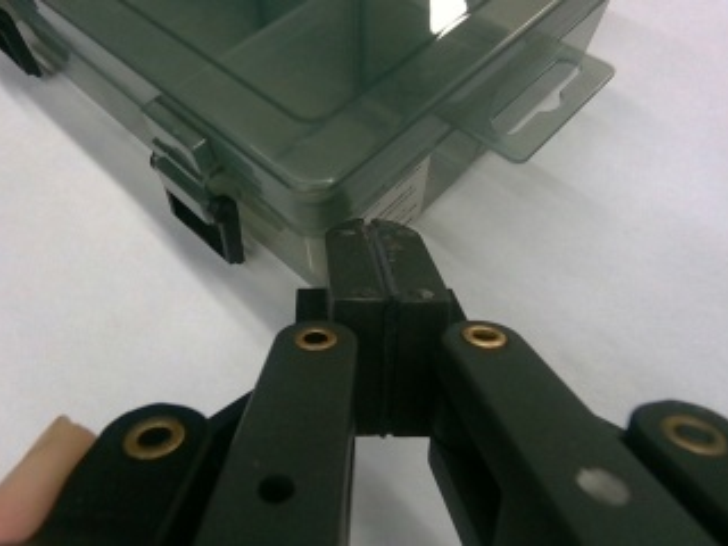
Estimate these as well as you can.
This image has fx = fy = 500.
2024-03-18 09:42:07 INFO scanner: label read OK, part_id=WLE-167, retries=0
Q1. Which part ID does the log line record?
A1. WLE-167

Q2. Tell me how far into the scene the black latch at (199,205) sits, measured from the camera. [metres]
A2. 0.115

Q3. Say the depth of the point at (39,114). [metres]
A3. 0.166

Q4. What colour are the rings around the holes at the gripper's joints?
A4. They are a brassy gold colour.

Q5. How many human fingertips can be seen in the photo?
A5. Just one.

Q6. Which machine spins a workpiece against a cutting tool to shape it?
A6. A lathe.

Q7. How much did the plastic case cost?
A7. The photo doesn't show the case's price, so I can't tell.

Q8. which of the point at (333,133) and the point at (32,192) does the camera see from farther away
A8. point at (32,192)

